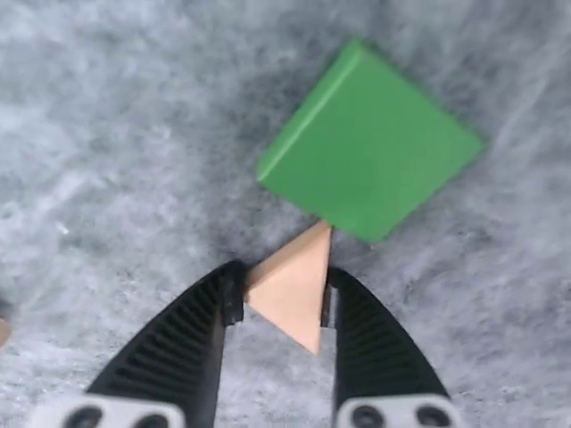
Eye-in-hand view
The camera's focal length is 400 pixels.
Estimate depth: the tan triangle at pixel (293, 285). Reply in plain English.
The tan triangle at pixel (293, 285) sits about 10.8 cm away.

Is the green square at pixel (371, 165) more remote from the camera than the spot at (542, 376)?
Nope.

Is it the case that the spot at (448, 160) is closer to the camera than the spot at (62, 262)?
Yep.

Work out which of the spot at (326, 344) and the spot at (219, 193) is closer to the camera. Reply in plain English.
It looks like the spot at (219, 193) is nearer.

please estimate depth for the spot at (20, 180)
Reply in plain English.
Depth: 9.8 cm.

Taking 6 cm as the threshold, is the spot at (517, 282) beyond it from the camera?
Yep.

